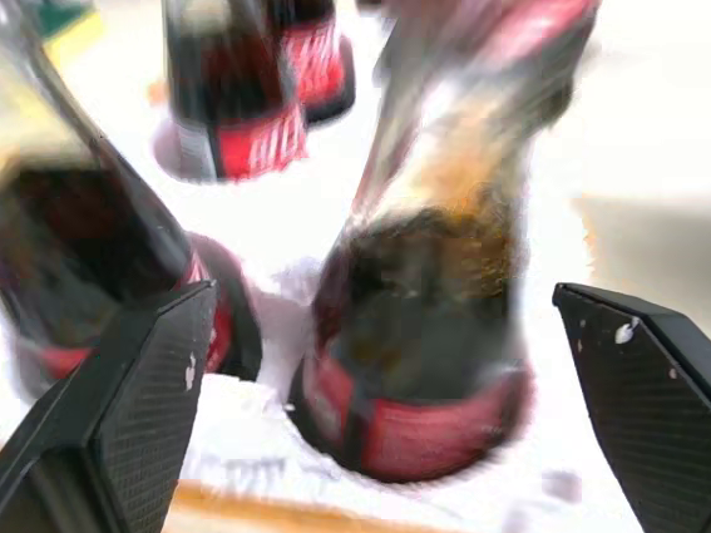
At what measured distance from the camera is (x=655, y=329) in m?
0.075

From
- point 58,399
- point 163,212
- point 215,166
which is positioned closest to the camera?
point 58,399

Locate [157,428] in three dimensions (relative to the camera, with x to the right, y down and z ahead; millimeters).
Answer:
(-28, 23, 70)

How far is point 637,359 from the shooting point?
0.077m

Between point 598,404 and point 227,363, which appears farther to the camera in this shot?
point 227,363

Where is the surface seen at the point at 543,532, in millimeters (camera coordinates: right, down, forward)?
(39, 55, 102)

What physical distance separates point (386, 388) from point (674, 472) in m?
0.052

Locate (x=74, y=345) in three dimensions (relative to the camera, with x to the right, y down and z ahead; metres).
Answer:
(-0.063, 0.018, 0.108)

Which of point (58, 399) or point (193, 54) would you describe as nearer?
point (58, 399)

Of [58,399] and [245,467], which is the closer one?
[58,399]

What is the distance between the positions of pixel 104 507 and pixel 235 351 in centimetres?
7.9

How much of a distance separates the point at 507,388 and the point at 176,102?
0.471 feet

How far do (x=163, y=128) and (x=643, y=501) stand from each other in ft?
0.594

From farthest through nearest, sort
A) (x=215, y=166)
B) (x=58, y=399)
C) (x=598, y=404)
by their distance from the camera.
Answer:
(x=215, y=166), (x=598, y=404), (x=58, y=399)

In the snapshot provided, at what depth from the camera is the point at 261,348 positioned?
0.453ft

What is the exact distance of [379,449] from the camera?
0.354ft

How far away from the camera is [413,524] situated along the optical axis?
0.102 meters

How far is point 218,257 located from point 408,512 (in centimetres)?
9.4

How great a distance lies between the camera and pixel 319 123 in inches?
9.73

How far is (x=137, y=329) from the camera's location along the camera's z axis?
0.234 ft

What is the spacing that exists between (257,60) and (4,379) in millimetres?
124

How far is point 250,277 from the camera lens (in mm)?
156

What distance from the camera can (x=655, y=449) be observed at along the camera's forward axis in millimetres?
72
